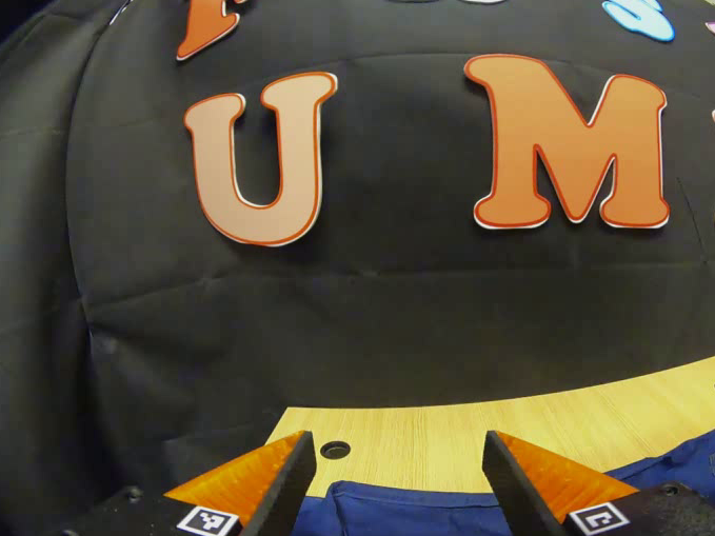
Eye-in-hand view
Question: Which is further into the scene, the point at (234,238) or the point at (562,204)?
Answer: the point at (234,238)

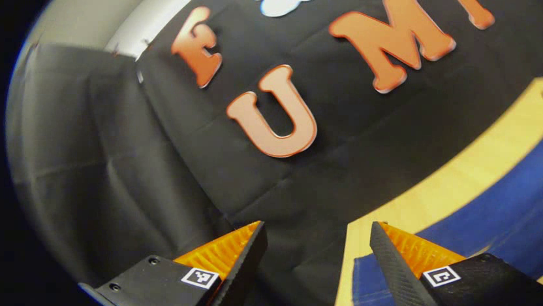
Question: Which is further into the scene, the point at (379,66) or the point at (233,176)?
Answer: the point at (233,176)

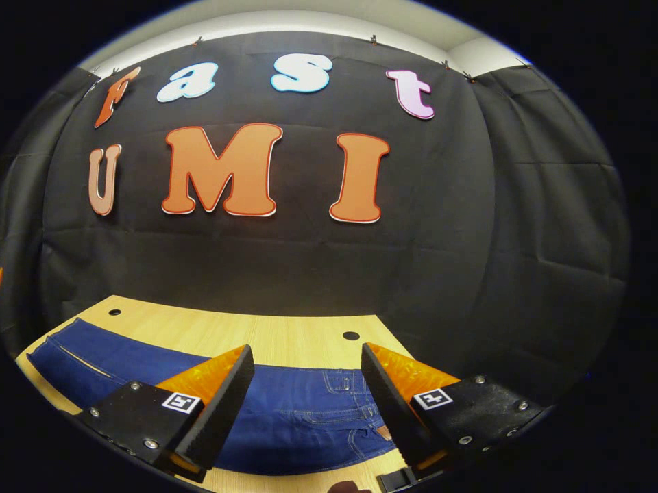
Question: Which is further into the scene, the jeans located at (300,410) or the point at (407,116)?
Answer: the point at (407,116)

